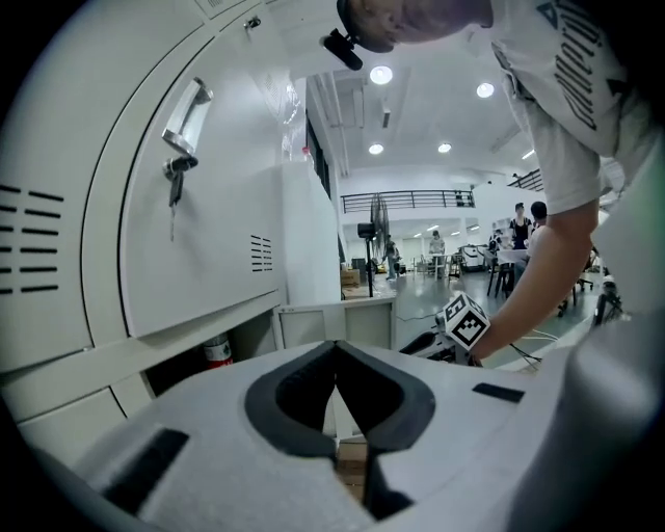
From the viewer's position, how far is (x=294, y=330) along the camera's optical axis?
31.5 centimetres

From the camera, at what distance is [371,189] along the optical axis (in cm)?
558.9

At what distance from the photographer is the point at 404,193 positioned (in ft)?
17.717

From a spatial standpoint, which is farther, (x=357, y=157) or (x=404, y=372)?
(x=357, y=157)

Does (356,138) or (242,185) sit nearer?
(242,185)

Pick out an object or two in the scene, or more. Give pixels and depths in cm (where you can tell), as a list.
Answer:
- red extinguisher (215, 351): 27.8 cm
- key (174, 171)

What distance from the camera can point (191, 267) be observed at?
0.416 feet

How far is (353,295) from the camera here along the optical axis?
320.2 centimetres

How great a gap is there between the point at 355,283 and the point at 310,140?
13.027 feet

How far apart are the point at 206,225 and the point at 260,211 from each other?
12.9cm

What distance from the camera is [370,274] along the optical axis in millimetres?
1603

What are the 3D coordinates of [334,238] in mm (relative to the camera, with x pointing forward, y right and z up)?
(734, 12, 124)

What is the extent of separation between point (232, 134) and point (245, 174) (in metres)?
0.067

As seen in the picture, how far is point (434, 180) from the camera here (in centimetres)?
510.2

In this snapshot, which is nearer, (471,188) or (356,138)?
(356,138)

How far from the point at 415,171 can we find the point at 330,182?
334.7 cm

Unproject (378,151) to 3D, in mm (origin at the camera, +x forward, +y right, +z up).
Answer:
(4676, 1647, 3962)

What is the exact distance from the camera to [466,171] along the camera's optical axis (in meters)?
4.778
